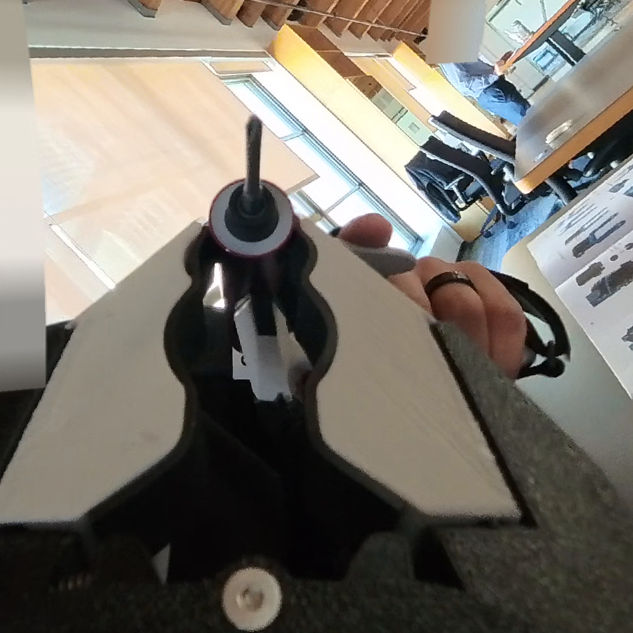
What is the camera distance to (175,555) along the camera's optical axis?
294mm

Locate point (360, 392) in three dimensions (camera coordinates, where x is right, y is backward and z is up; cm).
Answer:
(0.6, -8.3, -1.2)

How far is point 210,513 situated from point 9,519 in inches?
10.96

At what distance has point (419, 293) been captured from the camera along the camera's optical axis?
0.224 meters

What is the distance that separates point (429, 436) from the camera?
7.7 cm

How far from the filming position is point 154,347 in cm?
8.7

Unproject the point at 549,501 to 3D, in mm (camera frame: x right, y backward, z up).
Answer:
(29, -71, -23)

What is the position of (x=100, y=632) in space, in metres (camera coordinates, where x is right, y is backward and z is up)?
(-0.021, -0.050, -0.030)

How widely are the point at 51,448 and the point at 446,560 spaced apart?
5.3 cm

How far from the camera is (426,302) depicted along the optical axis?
8.88 inches

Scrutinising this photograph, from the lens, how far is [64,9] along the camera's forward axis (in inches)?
111.18

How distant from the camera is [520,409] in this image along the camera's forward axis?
0.083m

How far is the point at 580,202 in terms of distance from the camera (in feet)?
2.137

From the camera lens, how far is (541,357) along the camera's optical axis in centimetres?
24.2
